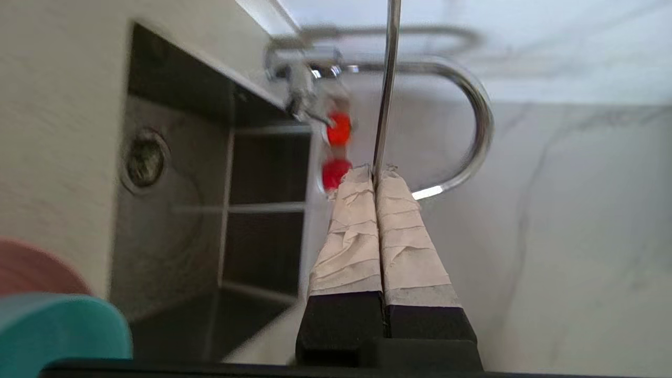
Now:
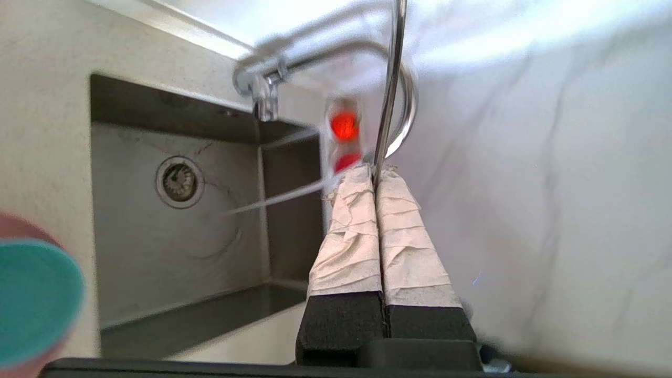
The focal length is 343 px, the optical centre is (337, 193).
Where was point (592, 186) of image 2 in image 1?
[559, 232]
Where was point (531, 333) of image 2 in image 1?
[487, 353]
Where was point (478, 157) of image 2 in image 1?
[465, 188]
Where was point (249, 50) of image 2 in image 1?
[293, 31]
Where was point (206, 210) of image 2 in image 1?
[170, 199]
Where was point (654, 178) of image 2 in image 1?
[604, 234]
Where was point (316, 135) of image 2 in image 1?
[309, 133]
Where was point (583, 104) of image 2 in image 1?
[563, 160]
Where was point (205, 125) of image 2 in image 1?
[199, 100]
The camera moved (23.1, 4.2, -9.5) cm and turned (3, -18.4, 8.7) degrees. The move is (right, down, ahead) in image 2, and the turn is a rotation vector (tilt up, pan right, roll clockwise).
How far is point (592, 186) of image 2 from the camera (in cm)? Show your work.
Match in image 1: (559, 232)
Lens distortion: small
Without the rotation = (559, 232) rotated by (-3, 18.4, -8.7) degrees = (774, 211)
Disparity in x = 774 - 592 = 182 px
Pixels from centre = 774 - 337 = 437 px
Depth = (focal length * move right - pixels from centre * move ahead) / disparity = (343 * 23.1 - 437 * (-9.5)) / 182 = (7923.3 - (-4151.5)) / 182 = 12074.8 / 182 = 66.3 cm
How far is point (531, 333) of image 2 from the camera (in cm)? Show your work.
Match in image 1: (487, 353)
Lens distortion: small
Without the rotation = (487, 353) rotated by (-3, 18.4, -8.7) degrees = (687, 378)
Disparity in x = 687 - 531 = 156 px
Pixels from centre = 687 - 337 = 350 px
Depth = (focal length * move right - pixels from centre * move ahead) / disparity = (343 * 23.1 - 350 * (-9.5)) / 156 = (7923.3 - (-3325)) / 156 = 11248.3 / 156 = 72.1 cm
